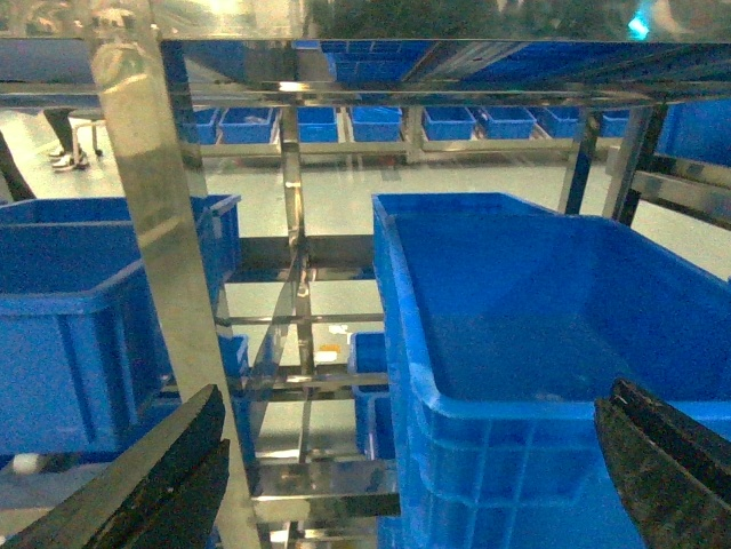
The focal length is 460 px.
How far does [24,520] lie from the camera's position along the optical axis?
418 mm

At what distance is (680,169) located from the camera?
91.6 cm

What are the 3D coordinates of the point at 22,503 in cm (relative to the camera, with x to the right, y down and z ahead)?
(-32.0, 19.7, 42.0)

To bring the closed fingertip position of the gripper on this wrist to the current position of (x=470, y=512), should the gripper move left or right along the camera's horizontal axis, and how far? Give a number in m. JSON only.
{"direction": "right", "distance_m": 0.052}

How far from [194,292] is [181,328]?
0.031 m

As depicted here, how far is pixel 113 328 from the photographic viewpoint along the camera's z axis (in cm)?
43.7

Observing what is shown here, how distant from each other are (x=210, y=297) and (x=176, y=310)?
0.077 ft

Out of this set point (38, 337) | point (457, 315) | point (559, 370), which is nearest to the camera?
point (38, 337)

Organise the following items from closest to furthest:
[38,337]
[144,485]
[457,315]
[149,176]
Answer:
1. [144,485]
2. [149,176]
3. [38,337]
4. [457,315]

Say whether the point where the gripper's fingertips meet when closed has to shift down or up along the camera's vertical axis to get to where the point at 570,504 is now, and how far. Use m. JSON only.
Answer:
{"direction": "down", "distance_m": 0.115}

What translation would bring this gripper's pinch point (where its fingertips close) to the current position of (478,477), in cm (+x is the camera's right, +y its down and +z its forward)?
(5.3, 9.2, 17.6)

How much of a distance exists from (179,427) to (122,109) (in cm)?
21.4

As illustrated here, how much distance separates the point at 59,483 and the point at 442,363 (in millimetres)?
434

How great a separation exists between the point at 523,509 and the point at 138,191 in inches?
11.90

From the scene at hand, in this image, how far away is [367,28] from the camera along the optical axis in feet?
0.718

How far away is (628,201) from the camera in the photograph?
1012 mm

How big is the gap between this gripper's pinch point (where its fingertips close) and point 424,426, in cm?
18.8

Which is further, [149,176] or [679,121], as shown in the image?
[679,121]

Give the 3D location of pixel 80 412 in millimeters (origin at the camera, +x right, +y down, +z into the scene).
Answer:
(-276, 118, 431)

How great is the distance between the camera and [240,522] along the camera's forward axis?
1.412 ft

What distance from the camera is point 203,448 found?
0.089 metres

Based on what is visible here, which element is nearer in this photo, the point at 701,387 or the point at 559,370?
the point at 701,387

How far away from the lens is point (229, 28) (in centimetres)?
22.2

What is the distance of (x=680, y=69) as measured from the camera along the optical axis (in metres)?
0.445

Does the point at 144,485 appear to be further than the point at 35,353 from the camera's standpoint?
No

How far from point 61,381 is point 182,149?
0.290m

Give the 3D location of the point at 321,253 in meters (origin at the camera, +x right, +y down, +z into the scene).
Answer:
(-0.128, -0.080, 1.109)
